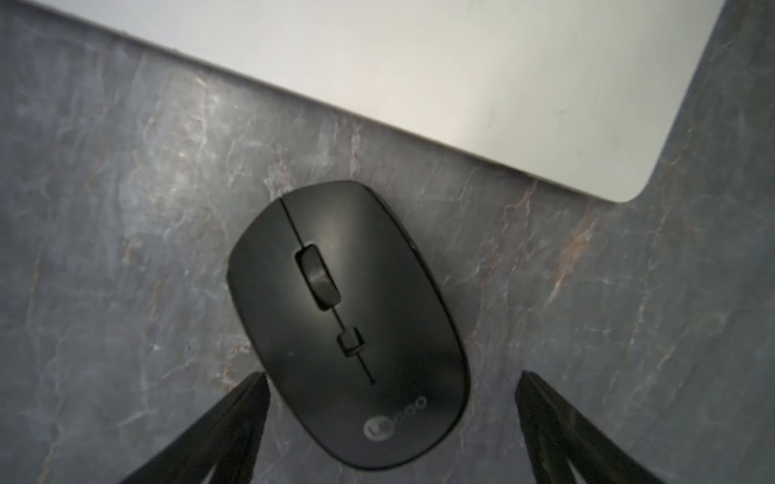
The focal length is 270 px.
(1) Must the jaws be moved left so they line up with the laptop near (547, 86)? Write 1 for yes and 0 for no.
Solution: 0
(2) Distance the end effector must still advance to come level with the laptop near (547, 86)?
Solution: Estimated 35 mm.
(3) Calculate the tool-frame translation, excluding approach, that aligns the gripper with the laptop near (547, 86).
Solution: You'd move 49 mm to the right and 89 mm up.
